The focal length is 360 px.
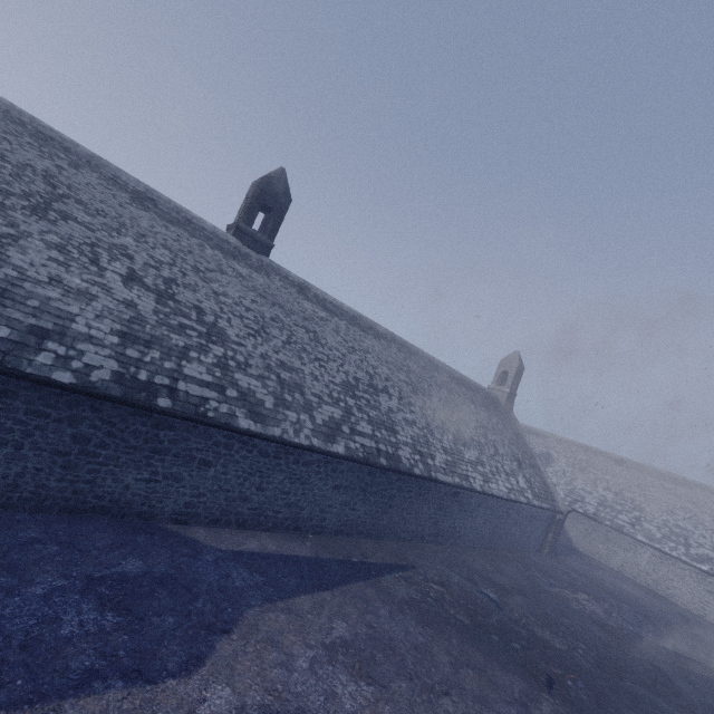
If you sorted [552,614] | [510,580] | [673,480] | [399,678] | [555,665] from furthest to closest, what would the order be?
1. [673,480]
2. [510,580]
3. [552,614]
4. [555,665]
5. [399,678]

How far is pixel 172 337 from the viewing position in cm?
1002

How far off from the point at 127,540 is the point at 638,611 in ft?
81.0

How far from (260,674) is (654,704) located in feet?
39.4

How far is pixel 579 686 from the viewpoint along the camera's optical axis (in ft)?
31.7

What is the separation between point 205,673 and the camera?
569cm

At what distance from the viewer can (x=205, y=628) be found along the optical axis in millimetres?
6539

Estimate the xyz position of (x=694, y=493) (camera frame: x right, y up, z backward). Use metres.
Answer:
(28.33, -11.47, -29.97)

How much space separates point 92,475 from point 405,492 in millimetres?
10648

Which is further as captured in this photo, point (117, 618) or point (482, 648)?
point (482, 648)

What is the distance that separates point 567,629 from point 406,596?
715cm

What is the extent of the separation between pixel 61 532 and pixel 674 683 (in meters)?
19.2

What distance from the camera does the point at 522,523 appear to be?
21.1 metres

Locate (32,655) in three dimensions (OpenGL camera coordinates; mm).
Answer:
(-4468, -4114, -4922)

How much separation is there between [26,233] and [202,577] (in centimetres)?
923

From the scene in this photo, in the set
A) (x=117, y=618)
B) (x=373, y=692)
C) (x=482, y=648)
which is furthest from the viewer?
(x=482, y=648)

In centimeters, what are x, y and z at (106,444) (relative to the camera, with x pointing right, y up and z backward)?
(-576, -201, -821)

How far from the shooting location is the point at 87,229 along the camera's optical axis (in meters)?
10.2

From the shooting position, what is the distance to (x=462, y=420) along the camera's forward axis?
21.0m

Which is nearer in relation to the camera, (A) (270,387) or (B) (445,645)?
(B) (445,645)

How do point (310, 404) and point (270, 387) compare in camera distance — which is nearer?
point (270, 387)

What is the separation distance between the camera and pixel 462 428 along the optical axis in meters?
20.2

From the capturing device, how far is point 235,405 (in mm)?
10195
